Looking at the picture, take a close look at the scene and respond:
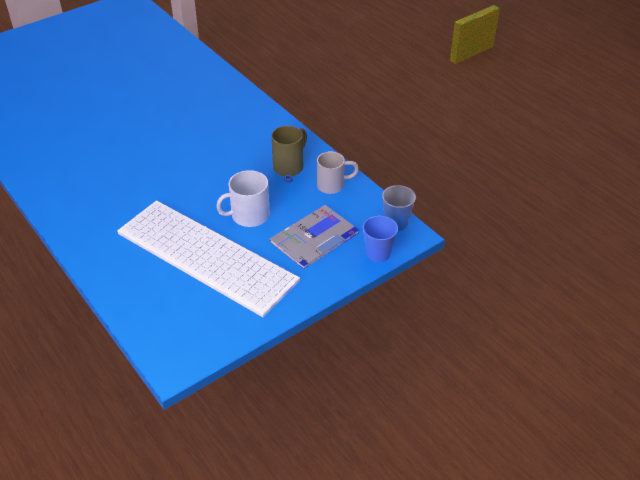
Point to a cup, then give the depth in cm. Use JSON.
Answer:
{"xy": [398, 204], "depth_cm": 193.2}

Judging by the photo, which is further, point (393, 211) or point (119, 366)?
point (119, 366)

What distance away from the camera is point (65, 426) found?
2502 mm

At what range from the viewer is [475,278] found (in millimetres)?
2942

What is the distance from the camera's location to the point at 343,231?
6.235 ft

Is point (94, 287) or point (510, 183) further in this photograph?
point (510, 183)

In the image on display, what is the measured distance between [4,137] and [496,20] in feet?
8.438

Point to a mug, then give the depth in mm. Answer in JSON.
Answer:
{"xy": [247, 205], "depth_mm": 1878}

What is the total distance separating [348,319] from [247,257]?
1.036 metres

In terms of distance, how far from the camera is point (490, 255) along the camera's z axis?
3.024m

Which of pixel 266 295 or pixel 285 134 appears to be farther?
pixel 285 134

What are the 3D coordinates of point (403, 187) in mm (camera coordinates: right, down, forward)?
(195, -122, 1901)

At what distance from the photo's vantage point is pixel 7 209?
10.504 ft

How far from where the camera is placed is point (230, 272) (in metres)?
1.798

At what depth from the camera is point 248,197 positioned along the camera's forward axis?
6.106 ft

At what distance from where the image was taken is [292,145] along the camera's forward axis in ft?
6.527

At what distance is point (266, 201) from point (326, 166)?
0.690 feet

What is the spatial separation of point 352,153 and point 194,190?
4.995ft

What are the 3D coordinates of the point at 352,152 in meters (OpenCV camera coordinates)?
(0.138, -0.371, 3.458)
